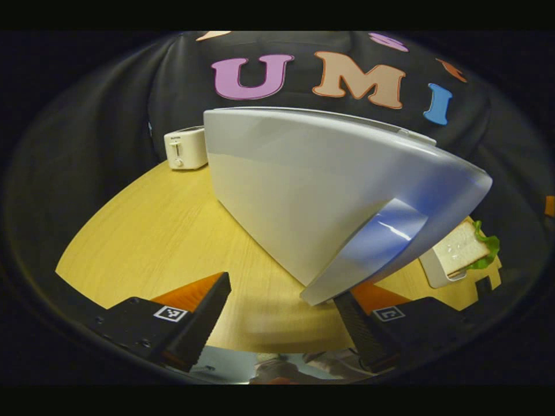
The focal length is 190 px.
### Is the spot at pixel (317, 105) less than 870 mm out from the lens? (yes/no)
yes

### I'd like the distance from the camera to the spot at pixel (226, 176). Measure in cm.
Maybe 27.5 cm.

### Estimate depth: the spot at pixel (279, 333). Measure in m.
Depth: 0.181 m.

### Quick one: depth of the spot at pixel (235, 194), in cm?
Close to 27.3 cm.

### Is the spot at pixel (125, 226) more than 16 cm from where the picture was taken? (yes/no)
yes

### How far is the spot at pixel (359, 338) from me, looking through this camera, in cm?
7.1 cm from the camera.

